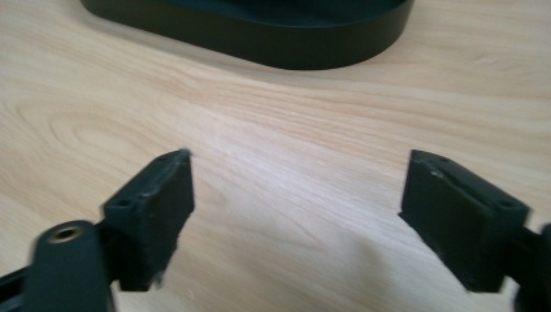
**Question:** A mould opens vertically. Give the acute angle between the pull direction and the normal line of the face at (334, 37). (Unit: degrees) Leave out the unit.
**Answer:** 90

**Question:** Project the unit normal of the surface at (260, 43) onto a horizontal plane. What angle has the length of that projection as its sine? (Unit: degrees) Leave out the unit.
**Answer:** 88

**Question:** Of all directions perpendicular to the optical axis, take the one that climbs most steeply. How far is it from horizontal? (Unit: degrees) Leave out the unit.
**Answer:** 34

